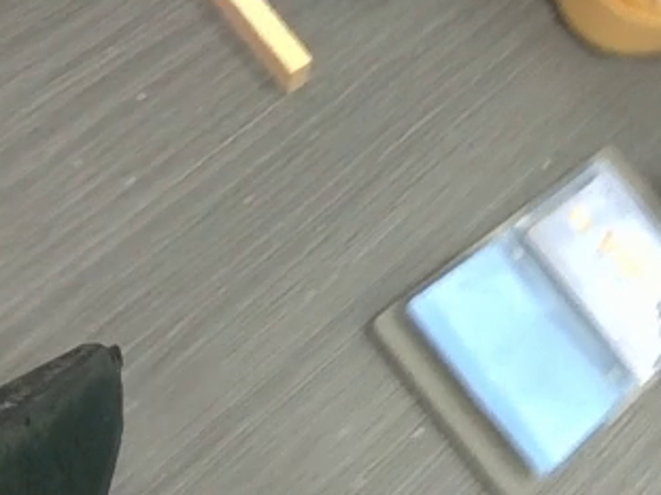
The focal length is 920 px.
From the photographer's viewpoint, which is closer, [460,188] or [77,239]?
[77,239]

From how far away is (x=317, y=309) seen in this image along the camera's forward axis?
41.8cm

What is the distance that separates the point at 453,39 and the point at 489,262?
123mm

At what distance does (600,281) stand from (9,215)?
0.880ft

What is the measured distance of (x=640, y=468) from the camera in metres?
0.414

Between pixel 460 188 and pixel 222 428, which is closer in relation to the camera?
pixel 222 428

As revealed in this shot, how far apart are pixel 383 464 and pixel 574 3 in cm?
24.6

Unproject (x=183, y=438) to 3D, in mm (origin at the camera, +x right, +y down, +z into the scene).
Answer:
(-61, 81, 395)

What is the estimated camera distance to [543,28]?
476mm

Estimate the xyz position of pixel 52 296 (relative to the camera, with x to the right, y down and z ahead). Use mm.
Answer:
(-119, 21, 405)

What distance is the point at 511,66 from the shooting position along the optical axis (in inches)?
18.37

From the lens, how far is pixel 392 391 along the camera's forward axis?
0.410 metres

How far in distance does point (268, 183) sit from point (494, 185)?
0.359ft

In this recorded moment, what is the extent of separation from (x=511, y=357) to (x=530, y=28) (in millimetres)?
181

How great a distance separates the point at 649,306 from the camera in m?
0.422

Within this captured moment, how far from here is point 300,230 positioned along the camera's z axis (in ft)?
1.403

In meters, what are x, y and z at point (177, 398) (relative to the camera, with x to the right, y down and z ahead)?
(-0.064, 0.064, 0.399)

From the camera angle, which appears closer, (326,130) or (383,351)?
(383,351)

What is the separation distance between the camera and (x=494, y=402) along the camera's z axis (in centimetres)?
39.3

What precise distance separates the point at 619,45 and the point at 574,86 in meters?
0.031

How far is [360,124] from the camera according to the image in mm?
447
